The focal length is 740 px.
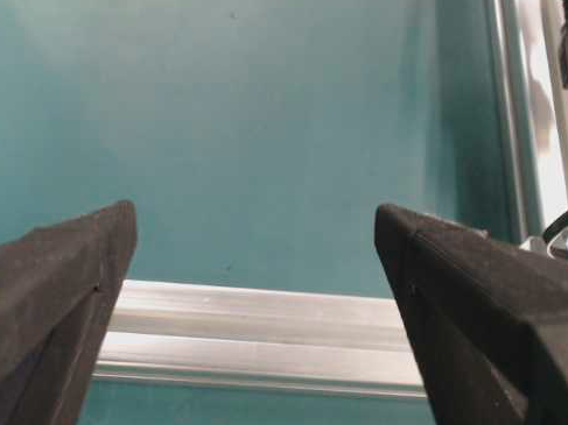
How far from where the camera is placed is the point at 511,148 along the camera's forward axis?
312 mm

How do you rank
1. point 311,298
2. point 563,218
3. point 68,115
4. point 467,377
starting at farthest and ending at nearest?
point 68,115, point 311,298, point 563,218, point 467,377

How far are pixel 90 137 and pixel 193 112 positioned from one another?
0.04 m

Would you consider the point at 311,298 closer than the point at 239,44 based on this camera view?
Yes

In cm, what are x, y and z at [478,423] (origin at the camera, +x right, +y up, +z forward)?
(3.1, -3.3, 12.0)

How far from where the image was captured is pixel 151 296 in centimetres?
26.1

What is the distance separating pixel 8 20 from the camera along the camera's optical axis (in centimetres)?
32.5

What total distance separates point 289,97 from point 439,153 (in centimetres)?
6.9

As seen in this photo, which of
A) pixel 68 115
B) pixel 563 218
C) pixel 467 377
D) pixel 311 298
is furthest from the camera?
pixel 68 115

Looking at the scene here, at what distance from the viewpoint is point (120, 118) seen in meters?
0.31

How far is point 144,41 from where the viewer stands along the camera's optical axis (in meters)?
0.33

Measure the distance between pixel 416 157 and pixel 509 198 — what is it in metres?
0.04

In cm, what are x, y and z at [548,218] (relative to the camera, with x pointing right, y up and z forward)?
(9.9, -0.2, 28.4)

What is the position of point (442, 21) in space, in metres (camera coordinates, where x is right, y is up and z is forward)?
(0.075, 0.090, 0.352)

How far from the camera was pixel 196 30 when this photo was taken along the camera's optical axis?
335 millimetres

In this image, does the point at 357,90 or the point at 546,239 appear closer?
the point at 546,239

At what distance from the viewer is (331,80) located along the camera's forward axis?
33.2cm

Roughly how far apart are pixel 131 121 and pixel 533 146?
165mm

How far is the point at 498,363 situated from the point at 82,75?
0.850 feet

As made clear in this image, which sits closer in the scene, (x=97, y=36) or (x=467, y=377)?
(x=467, y=377)

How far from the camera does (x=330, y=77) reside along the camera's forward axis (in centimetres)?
33.3

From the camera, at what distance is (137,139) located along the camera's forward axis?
0.31m

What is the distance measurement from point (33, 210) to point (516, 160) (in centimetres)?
19.7
